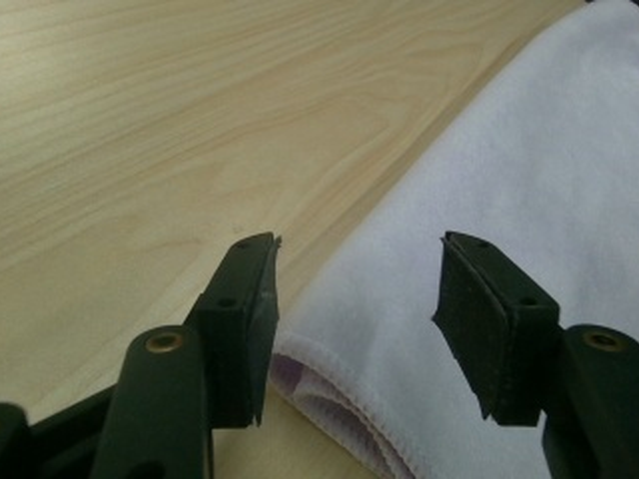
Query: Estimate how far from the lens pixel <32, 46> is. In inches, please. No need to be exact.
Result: The camera sees pixel <32, 46> at a depth of 7 in.
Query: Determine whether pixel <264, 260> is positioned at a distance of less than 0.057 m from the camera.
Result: no
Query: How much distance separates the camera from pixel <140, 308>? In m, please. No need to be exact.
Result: Pixel <140, 308> appears at a camera distance of 0.13 m.
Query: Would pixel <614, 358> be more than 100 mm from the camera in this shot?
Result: no
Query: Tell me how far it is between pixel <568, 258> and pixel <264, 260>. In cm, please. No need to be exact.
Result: In the real scene, pixel <568, 258> and pixel <264, 260> are separated by 16 cm, point to point.
